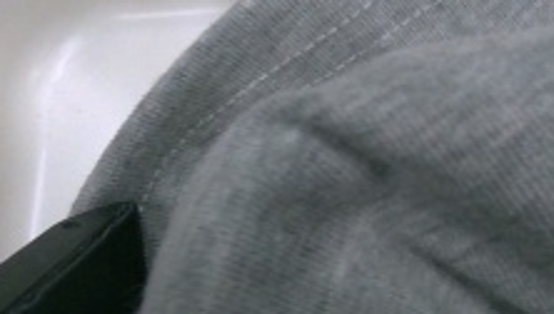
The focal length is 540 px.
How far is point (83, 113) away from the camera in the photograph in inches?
6.52

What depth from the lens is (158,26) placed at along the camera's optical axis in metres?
0.174

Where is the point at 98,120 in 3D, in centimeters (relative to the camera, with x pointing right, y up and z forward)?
(-5.0, 1.0, 16.4)

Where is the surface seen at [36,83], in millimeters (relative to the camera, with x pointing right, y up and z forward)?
(-69, 21, 171)

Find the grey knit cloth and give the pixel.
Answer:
[477, 250]

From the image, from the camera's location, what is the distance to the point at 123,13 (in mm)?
177

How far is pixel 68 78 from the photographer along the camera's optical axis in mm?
171

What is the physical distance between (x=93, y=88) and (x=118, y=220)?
0.092 m

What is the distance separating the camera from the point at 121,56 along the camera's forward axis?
171 millimetres

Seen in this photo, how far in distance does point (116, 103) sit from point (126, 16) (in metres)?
0.030

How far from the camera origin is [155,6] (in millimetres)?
176

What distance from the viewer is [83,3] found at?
17.7 centimetres

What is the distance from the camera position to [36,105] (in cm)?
16.8
